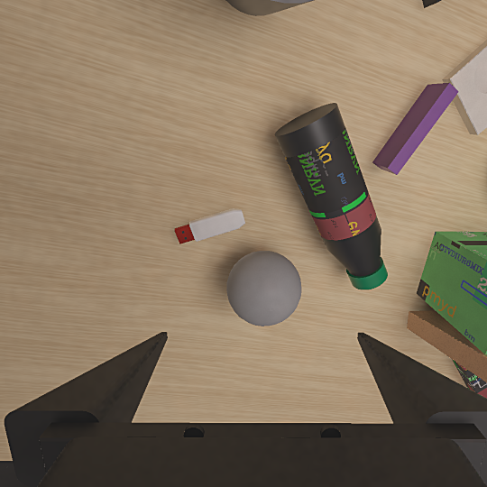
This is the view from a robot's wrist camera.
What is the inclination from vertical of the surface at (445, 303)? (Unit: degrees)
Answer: roughly 0°
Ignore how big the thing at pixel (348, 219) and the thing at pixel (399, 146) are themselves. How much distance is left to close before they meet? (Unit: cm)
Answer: roughly 2 centimeters
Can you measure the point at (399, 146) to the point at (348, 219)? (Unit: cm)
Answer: roughly 7 centimeters
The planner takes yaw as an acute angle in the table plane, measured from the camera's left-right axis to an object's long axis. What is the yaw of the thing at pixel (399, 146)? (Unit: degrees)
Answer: roughly 59°
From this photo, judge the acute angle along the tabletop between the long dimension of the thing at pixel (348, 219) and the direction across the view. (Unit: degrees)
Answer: roughly 62°
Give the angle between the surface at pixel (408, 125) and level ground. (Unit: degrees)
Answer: roughly 90°
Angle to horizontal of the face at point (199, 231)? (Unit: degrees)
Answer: roughly 0°
